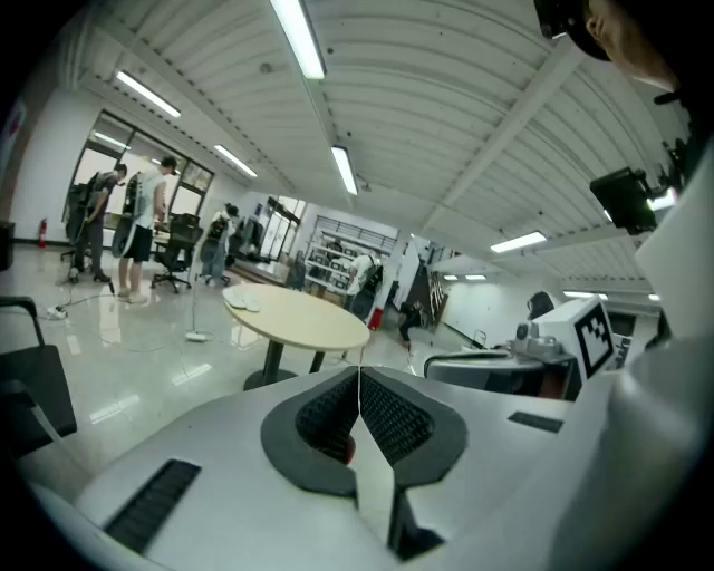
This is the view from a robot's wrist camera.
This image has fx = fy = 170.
the spot at (269, 277) or the spot at (473, 171) in front: the spot at (473, 171)
the spot at (229, 245) distance from lens: 2.98 m
the spot at (276, 149) distance from lens: 2.66 m
real distance the spot at (276, 149) to the spot at (369, 204): 2.58 m
far object the spot at (237, 302) vs the spot at (327, 253): the spot at (327, 253)
